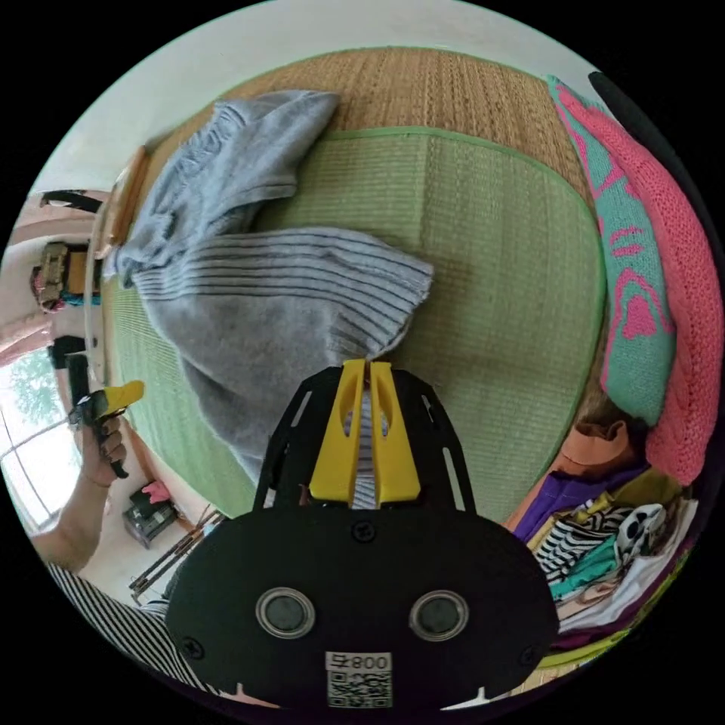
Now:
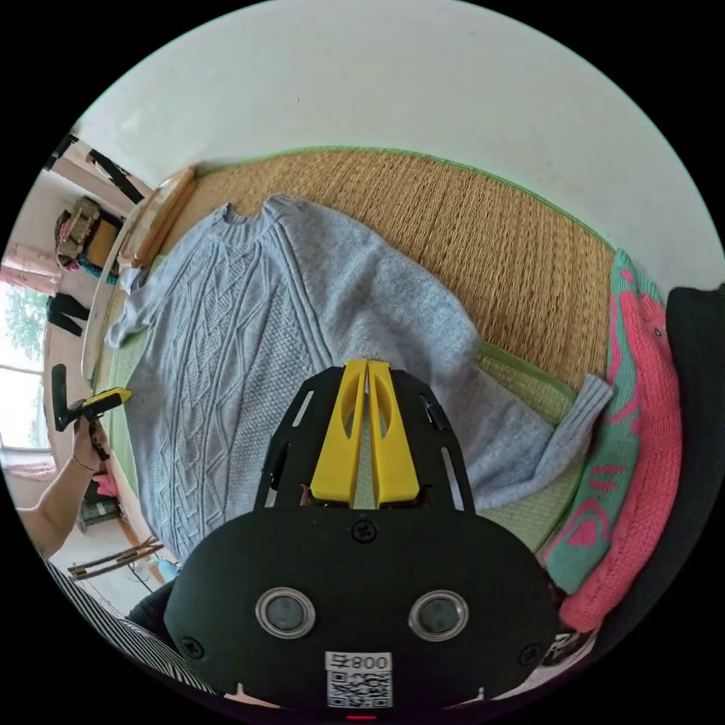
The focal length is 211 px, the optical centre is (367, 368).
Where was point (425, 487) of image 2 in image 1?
on the gripper
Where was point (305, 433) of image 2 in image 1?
on the gripper
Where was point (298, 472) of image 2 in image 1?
on the gripper
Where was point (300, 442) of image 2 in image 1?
on the gripper
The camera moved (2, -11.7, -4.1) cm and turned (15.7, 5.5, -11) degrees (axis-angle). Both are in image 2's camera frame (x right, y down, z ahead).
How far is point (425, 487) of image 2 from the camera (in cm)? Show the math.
Match in image 1: it moves with the camera, so can't triangulate
Depth ≈ 6.1 cm
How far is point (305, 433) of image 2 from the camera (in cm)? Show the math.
Match in image 1: it moves with the camera, so can't triangulate
Depth ≈ 7.5 cm
